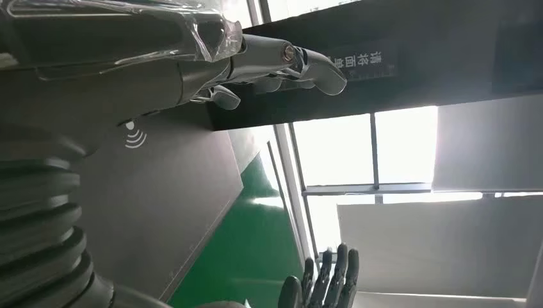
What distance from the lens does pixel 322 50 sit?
1.207 ft
